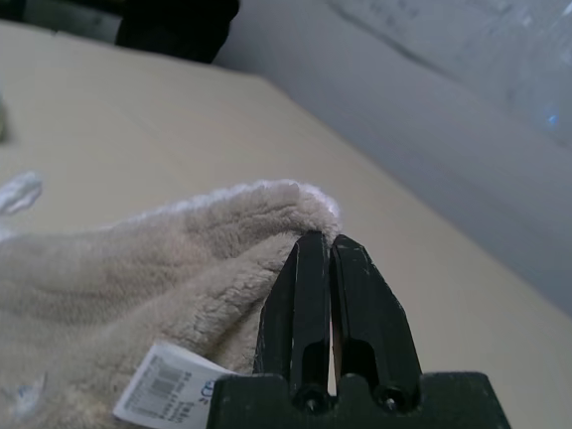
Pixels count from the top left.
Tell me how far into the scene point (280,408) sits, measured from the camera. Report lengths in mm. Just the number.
61
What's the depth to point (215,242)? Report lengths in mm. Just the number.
151
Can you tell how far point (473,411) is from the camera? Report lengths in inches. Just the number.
2.4
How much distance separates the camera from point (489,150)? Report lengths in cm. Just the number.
111.2
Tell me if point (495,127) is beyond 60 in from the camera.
no
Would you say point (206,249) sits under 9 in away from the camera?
yes
